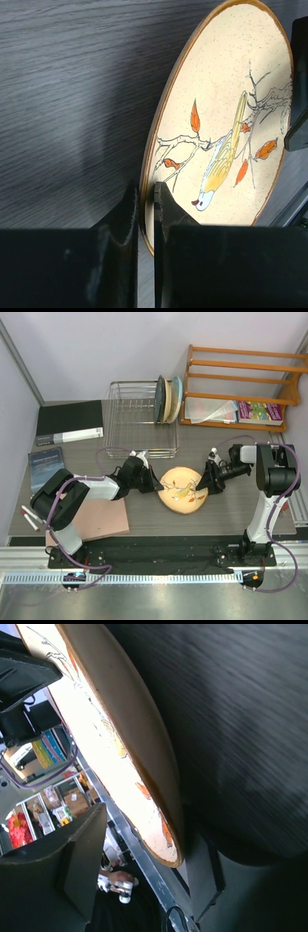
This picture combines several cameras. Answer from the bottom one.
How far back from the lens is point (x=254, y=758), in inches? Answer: 3.1 inches.
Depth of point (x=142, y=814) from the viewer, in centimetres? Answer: 20.5 centimetres.
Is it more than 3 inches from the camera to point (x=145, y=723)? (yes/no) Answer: Yes.
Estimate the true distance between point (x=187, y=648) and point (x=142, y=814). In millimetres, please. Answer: 145 millimetres.
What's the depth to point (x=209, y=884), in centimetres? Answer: 8.1 centimetres.
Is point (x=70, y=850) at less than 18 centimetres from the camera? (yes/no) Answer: Yes.
